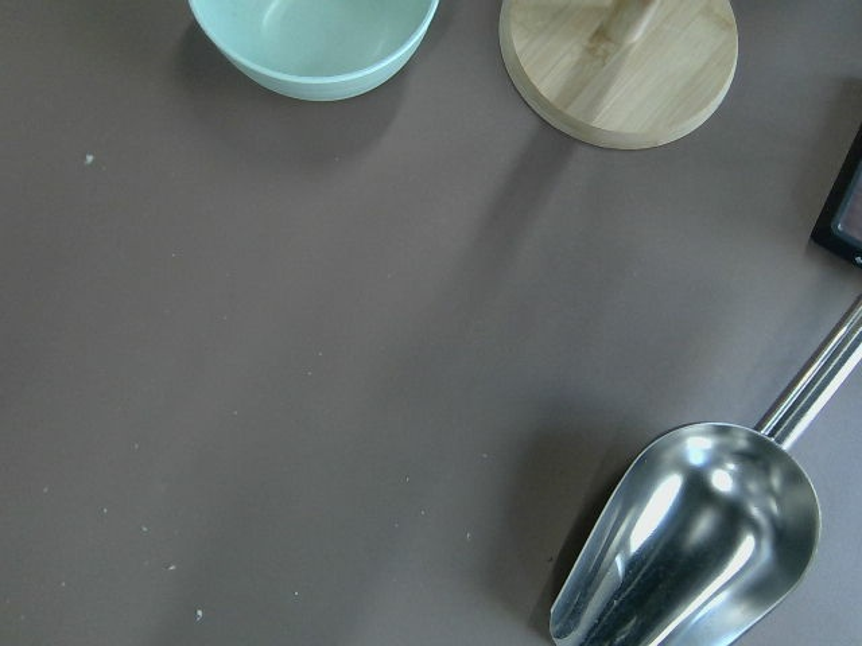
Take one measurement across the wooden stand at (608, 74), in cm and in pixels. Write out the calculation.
True span ≈ 13.8 cm
Opposite edges: (509, 74), (733, 74)
Span in the image = 733 - 509 = 224 px
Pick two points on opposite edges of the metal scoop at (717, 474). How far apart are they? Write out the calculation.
True span ≈ 8.7 cm
Opposite edges: (656, 440), (818, 532)
Span in the image = √((818 - 656)² + (532 - 440)²) = 186 px
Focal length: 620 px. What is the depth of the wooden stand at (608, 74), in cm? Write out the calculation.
Depth = focal length × true span / span in the image = 620 × 13.8 / 224 = 38.2 cm
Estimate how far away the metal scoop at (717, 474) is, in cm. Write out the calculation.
Depth = focal length × true span / span in the image = 620 × 8.7 / 186 = 29.0 cm
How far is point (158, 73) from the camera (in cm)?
36.8
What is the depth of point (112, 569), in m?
0.313
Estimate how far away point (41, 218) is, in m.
0.346
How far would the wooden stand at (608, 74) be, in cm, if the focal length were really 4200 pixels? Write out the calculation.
Depth = focal length × true span / span in the image = 4200 × 13.8 / 224 = 258.8 cm
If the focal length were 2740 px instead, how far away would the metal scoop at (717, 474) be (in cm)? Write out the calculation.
Depth = focal length × true span / span in the image = 2740 × 8.7 / 186 = 128.2 cm
